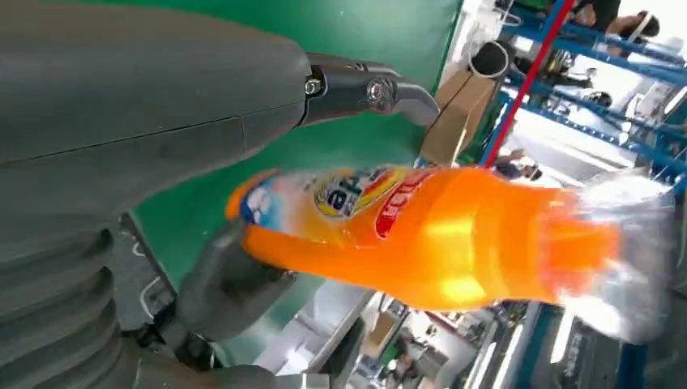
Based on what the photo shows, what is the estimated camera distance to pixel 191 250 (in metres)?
0.42

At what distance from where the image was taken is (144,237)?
1.159 ft

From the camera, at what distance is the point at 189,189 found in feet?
1.23

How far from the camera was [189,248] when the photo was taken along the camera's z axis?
1.378ft

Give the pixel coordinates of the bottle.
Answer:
[437,235]
